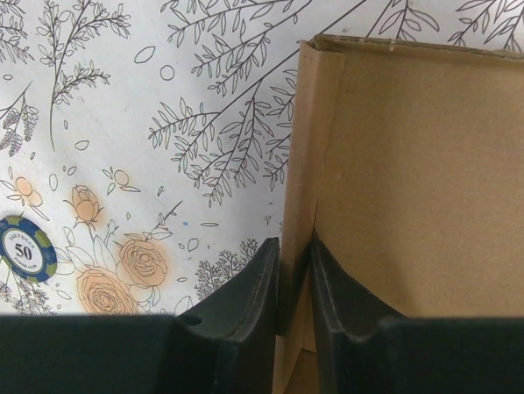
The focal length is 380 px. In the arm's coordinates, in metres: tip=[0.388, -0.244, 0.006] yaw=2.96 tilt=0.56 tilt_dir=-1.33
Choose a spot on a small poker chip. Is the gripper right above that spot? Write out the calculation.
Small poker chip: at (26, 251)
Where the gripper would land: (300, 241)
Gap right in the picture ≈ -0.157 m
Gap up in the picture ≈ -0.029 m
Picture right, in the arm's axes = (cos(yaw), sin(yaw)) = (cos(2.96), sin(2.96)) = (-0.984, 0.181)
Picture up, in the arm's axes = (-sin(yaw), cos(yaw)) = (-0.181, -0.984)
Move = gap right · picture right + gap up · picture up = -0.157 · (-0.984, 0.181) + (-0.029) · (-0.181, -0.984) = (0.160, 0.000) m
New position = tip + move = (0.388, -0.244) + (0.160, 0.000) = (0.548, -0.244) m
Distance to move = √(0.160² + 0.000²) = 0.160 m
Lined up (within 0.02 m)? 0.160 ≥ 0.02, so no
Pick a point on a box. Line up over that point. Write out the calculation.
Box: at (480, 185)
Where the gripper would land: (300, 241)
Gap right in the picture ≈ 0.062 m
Gap up in the picture ≈ 0.031 m
Picture right, in the arm's axes = (cos(yaw), sin(yaw)) = (cos(2.96), sin(2.96)) = (-0.984, 0.181)
Picture up, in the arm's axes = (-sin(yaw), cos(yaw)) = (-0.181, -0.984)
Move = gap right · picture right + gap up · picture up = 0.062 · (-0.984, 0.181) + 0.031 · (-0.181, -0.984) = (-0.067, -0.019) m
New position = tip + move = (0.388, -0.244) + (-0.067, -0.019) = (0.321, -0.263) m
Distance to move = √((-0.067)² + (-0.019)²) = 0.070 m
Already lined up (within 0.02 m)? 0.070 ≥ 0.02, so no
